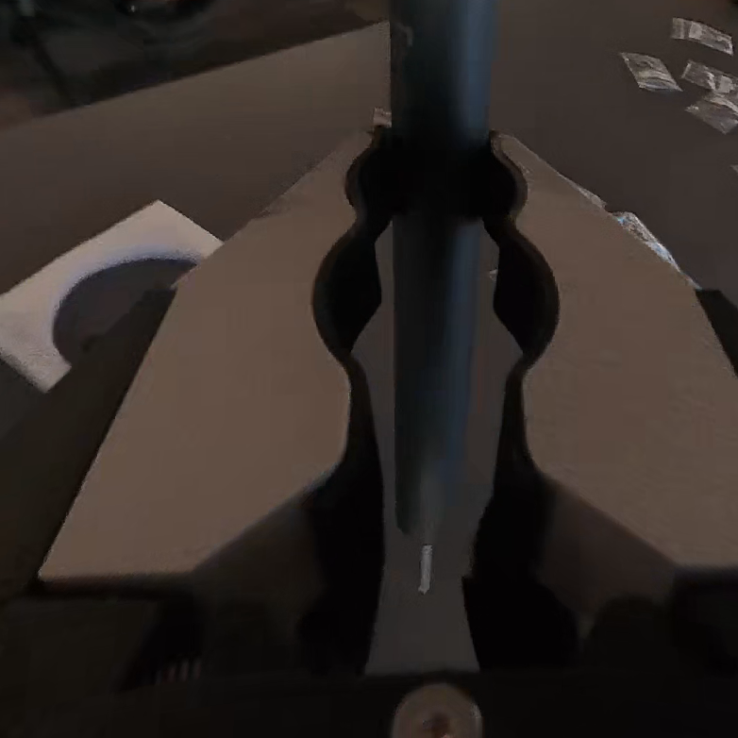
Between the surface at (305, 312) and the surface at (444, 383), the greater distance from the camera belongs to the surface at (444, 383).
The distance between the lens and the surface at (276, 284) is 9.7 cm.
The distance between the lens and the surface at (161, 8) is 23.6 cm.
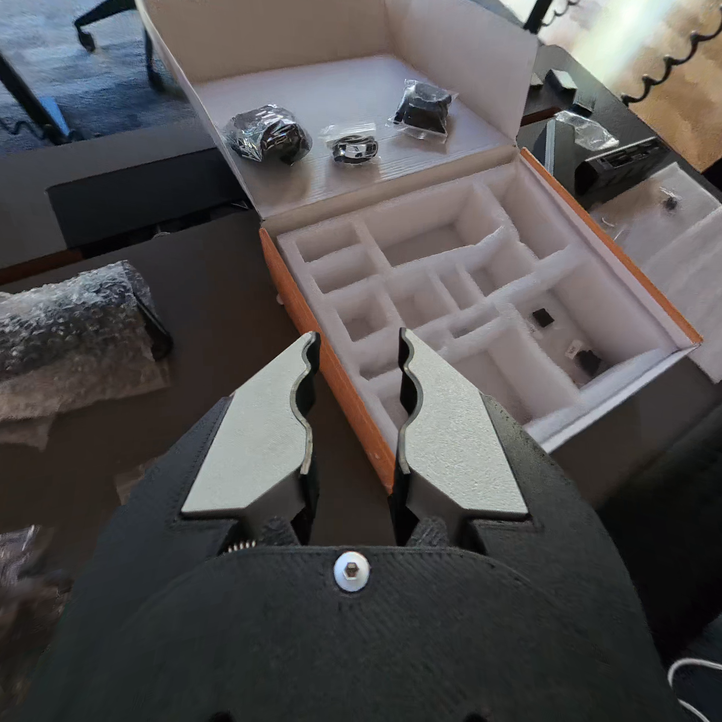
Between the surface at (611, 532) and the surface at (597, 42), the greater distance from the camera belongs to the surface at (597, 42).
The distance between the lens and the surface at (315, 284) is 27.2 cm.
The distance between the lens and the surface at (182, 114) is 134.9 cm.
